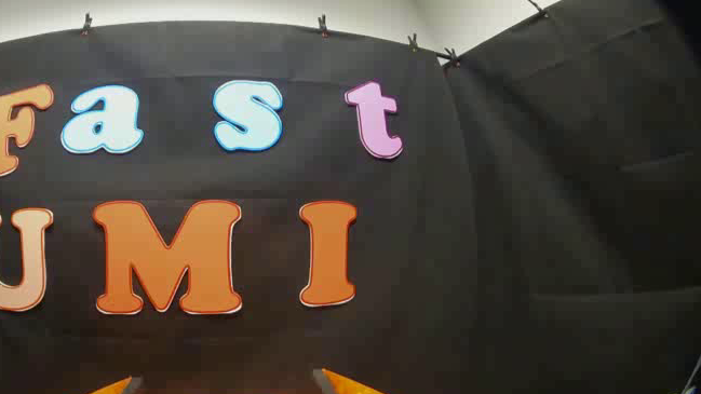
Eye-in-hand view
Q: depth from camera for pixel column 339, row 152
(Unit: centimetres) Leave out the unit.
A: 102.3
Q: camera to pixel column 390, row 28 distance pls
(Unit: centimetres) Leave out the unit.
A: 154.8
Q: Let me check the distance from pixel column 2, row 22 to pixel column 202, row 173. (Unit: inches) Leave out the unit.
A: 53.2
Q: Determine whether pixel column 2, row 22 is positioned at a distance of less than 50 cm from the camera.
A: no
